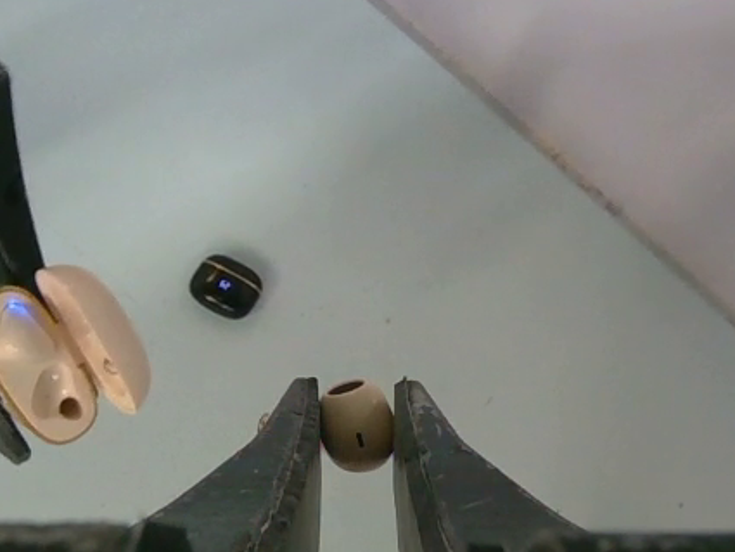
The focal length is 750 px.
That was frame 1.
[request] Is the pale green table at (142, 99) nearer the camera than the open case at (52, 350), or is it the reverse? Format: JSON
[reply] {"result": "open case"}
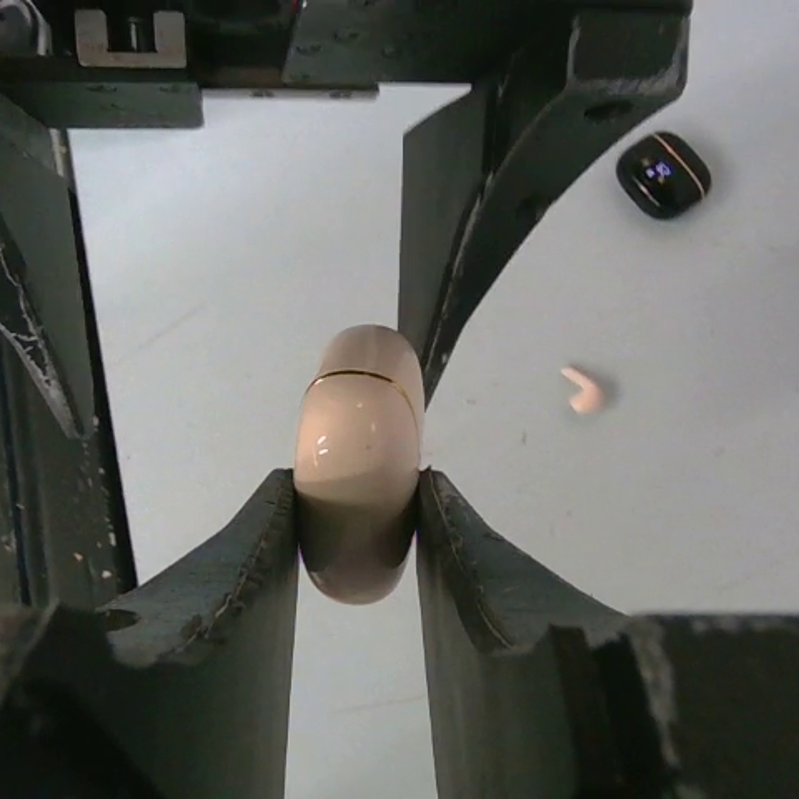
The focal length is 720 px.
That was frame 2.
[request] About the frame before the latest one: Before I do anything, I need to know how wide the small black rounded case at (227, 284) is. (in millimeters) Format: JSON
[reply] {"result_mm": 53}
